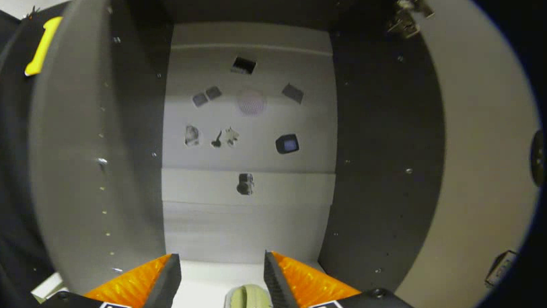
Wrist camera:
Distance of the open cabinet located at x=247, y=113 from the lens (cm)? 41.3 cm
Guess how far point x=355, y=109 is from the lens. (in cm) 37.2 cm
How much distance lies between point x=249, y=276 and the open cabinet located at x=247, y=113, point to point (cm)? 36.4 cm
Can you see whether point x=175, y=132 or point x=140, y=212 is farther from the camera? Point x=175, y=132
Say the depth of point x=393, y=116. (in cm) 26.7 cm
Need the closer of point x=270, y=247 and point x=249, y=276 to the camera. Point x=249, y=276
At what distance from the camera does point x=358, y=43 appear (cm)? 33.1 cm
